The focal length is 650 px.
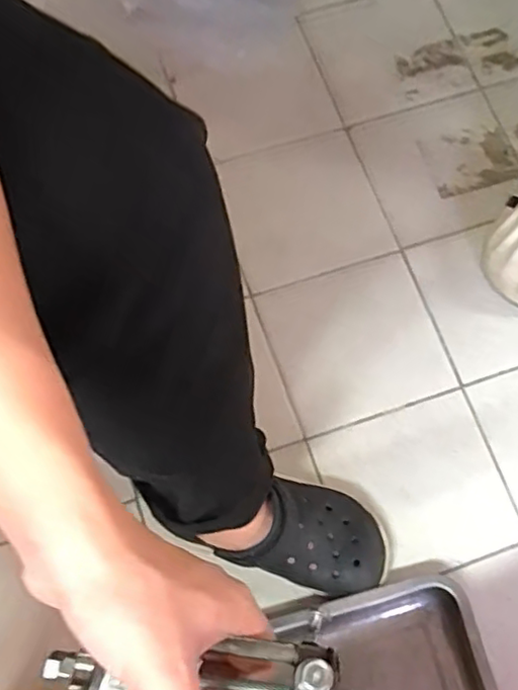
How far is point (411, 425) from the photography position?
739 millimetres

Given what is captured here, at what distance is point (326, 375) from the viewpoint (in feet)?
2.584

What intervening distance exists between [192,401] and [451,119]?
0.680 metres

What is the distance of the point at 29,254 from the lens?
28.7 cm

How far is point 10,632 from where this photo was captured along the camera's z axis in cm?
70.0

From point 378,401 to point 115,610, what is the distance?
555mm

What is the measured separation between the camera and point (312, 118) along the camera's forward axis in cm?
92.2

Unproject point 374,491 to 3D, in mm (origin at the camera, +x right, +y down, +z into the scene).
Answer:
(130, 164, 706)

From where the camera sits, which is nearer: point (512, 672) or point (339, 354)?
point (512, 672)

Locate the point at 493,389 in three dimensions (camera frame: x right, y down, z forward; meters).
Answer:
(0.277, 0.051, 0.743)

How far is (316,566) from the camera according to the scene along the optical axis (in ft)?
2.049

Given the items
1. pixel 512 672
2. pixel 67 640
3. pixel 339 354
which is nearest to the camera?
pixel 512 672

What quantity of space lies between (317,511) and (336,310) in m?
0.268

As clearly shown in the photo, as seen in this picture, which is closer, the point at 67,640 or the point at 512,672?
the point at 512,672

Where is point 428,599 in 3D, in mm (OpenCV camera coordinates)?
(176, 265, 625)

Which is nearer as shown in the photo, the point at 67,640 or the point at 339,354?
the point at 67,640

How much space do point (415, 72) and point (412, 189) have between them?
181mm

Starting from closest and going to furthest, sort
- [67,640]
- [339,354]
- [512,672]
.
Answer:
1. [512,672]
2. [67,640]
3. [339,354]

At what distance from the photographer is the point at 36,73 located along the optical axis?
31.7cm

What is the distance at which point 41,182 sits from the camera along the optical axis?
0.958 ft

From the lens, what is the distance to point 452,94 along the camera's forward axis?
93.8cm

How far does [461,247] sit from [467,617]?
0.453 meters

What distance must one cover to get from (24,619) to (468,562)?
485 mm
